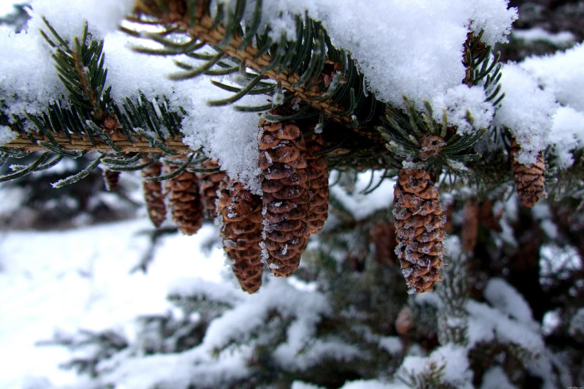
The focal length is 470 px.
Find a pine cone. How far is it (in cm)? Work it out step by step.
Position in the image: (284, 195)
Endpoints: (281, 123), (286, 276)
Apparent size = √((286 − 281)² + (276 − 123)²) = 153 px
Actual size ≈ 8.3 cm
Distance from the camera = focal length × actual size / apparent size = 470 × 8.3 / 153 = 25.5 cm
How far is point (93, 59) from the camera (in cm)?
25.9
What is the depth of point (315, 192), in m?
0.288
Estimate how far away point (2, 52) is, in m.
0.270
